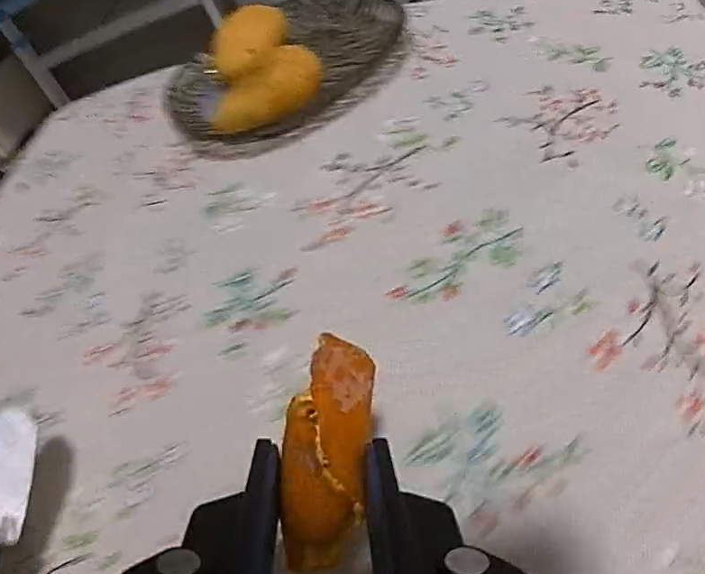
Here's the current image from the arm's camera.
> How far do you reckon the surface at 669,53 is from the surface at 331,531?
0.265 m
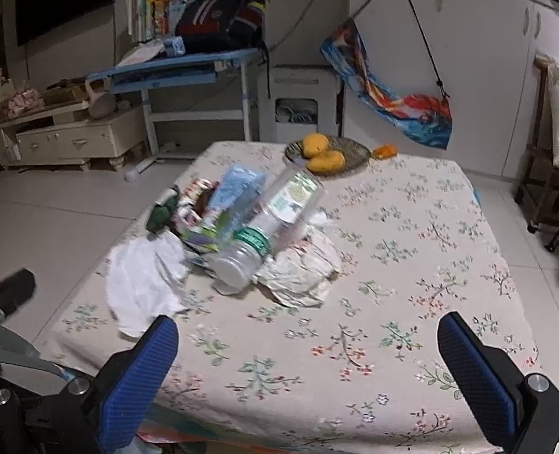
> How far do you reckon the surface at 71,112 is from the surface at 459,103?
1.993 m
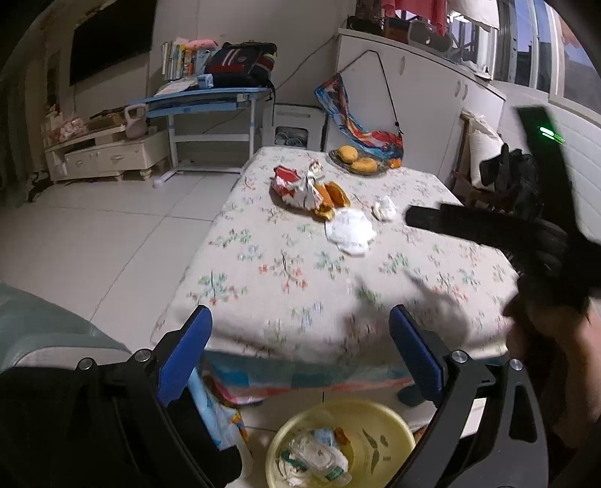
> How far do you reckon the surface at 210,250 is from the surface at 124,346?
0.403 m
